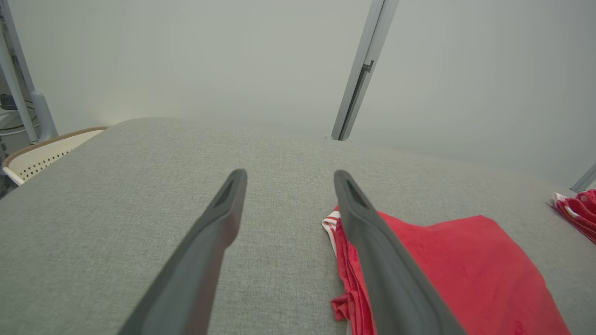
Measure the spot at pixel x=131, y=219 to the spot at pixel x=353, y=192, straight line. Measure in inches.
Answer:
That's roughly 9.5 inches.
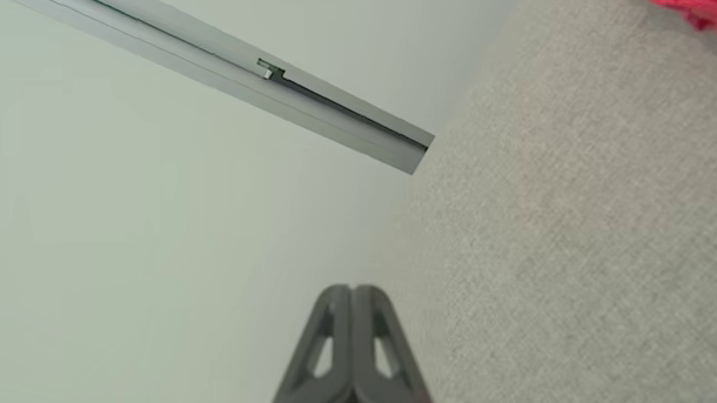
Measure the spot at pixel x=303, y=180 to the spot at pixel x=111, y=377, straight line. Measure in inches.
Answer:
That's roughly 19.5 inches.
